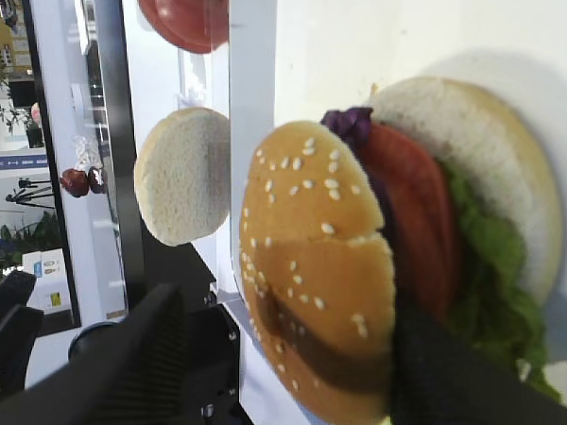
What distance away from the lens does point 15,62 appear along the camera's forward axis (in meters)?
4.837

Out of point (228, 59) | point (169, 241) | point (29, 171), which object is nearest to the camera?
point (228, 59)

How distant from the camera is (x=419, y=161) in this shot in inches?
5.07

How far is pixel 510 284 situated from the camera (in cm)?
11.7

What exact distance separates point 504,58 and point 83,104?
1.092 m

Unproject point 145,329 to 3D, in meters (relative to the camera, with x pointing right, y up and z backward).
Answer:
(-0.027, -0.023, -0.092)

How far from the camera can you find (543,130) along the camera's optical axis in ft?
0.407

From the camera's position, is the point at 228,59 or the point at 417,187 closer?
the point at 417,187

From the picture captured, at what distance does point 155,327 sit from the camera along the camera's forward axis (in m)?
0.093

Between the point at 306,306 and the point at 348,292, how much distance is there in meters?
0.012

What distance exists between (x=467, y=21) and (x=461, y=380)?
0.109 m

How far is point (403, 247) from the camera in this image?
0.121 metres

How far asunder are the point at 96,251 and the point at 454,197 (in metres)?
1.689

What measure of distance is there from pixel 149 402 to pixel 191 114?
217mm

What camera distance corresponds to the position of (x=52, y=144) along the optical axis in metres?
1.462

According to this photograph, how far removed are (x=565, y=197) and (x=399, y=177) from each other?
42 mm

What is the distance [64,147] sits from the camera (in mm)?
1459

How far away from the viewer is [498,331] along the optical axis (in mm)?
125

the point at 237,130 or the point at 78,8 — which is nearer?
the point at 237,130

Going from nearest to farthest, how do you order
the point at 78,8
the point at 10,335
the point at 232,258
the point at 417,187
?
1. the point at 417,187
2. the point at 232,258
3. the point at 10,335
4. the point at 78,8

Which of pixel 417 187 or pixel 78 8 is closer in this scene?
pixel 417 187

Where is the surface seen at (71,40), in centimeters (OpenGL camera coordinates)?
(-62.1, 50.6, -134.1)

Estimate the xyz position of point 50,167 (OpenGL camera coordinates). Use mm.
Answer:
(-759, 147, -1504)
